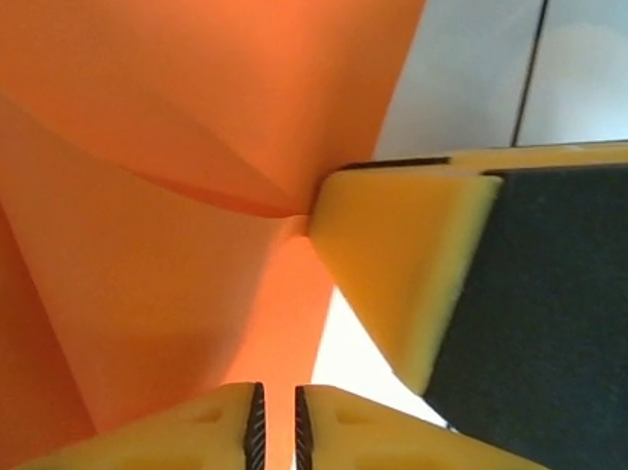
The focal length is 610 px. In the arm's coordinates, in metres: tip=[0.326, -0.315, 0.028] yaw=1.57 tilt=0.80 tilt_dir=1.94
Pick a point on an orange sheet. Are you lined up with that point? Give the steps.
Orange sheet: at (164, 12)
Where the gripper would land, going straight down: (229, 381)
Offset right in the image ≈ -0.008 m
Offset up in the image ≈ 0.060 m
Image right, in the arm's axes = (cos(yaw), sin(yaw)) = (cos(1.57), sin(1.57)) = (0.001, 1.000)
Image up, in the arm's axes = (-sin(yaw), cos(yaw)) = (-1.000, 0.001)
Move = offset right × image right + offset up × image up = -0.008 × (0.001, 1.000) + 0.060 × (-1.000, 0.001) = (-0.060, -0.008) m
New position = tip + move = (0.326, -0.315) + (-0.060, -0.008) = (0.266, -0.323) m
Length of the move = √((-0.060)² + (-0.008)²) = 0.061 m
Lined up (within 0.02 m)? 0.061 ≥ 0.02, so no
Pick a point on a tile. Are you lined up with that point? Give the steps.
Tile: at (456, 96)
Where the gripper would land, going straight down: (229, 381)
Offset right in the image ≈ 0.073 m
Offset up in the image ≈ 0.045 m
Image right, in the arm's axes = (cos(yaw), sin(yaw)) = (cos(1.57), sin(1.57)) = (0.001, 1.000)
Image up, in the arm's axes = (-sin(yaw), cos(yaw)) = (-1.000, 0.001)
Move = offset right × image right + offset up × image up = 0.073 × (0.001, 1.000) + 0.045 × (-1.000, 0.001) = (-0.045, 0.073) m
New position = tip + move = (0.326, -0.315) + (-0.045, 0.073) = (0.281, -0.242) m
Length of the move = √((-0.045)² + 0.073²) = 0.086 m
Lined up (within 0.02 m)? 0.086 ≥ 0.02, so no
